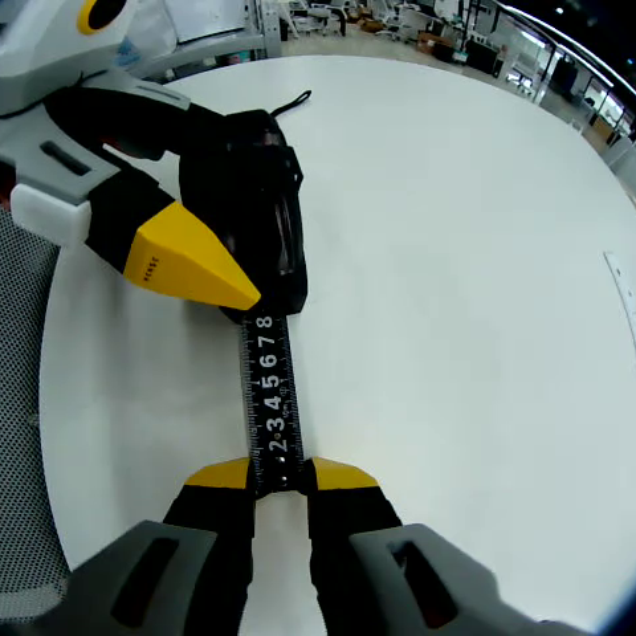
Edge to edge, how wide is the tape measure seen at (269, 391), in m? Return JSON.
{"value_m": 0.023}

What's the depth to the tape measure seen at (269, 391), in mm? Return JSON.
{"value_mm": 121}

